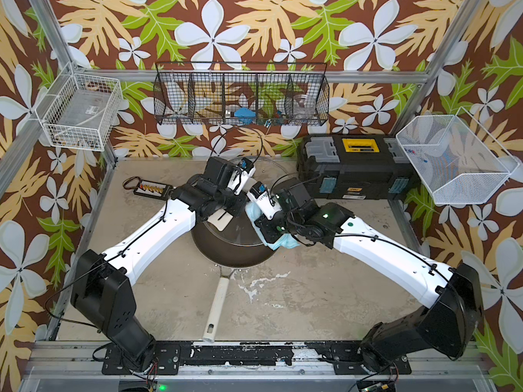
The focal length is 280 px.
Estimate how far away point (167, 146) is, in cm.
122.7
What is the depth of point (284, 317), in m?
0.831
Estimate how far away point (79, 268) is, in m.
0.446
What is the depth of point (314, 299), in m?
0.860
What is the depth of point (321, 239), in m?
0.557
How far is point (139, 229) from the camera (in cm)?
51.0
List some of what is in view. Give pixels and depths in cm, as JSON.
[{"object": "black base rail", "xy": [181, 356], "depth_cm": 75.6}, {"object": "black parallel charging board", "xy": [146, 188], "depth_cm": 110.9}, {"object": "black tool case", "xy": [376, 166], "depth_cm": 97.3}, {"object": "black wire basket", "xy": [225, 93], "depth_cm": 98.8}]
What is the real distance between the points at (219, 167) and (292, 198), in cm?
16.9
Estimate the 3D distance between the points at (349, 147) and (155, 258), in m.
0.814
